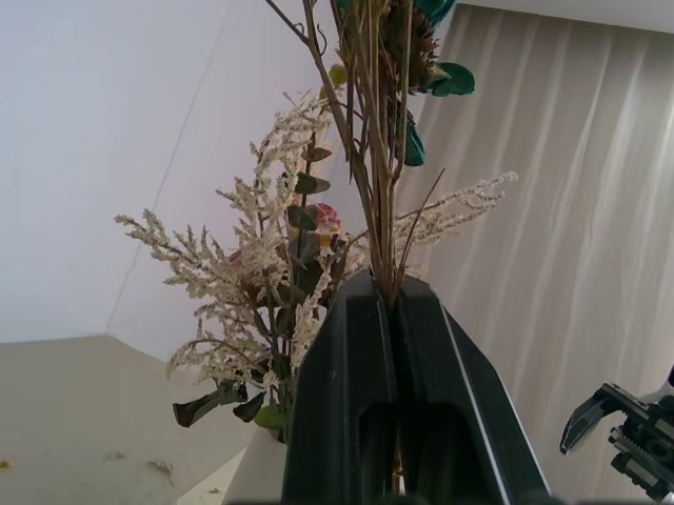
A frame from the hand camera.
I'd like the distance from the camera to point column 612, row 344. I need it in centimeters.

About 118.3 cm.

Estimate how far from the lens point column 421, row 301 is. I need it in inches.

2.9 in.

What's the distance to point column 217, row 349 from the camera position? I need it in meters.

It's roughly 0.211 m from the lens.

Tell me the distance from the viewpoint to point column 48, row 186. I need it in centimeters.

Its depth is about 60.2 cm.

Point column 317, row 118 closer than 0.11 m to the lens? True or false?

false

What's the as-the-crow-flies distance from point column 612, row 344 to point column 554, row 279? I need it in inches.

About 9.4 in.

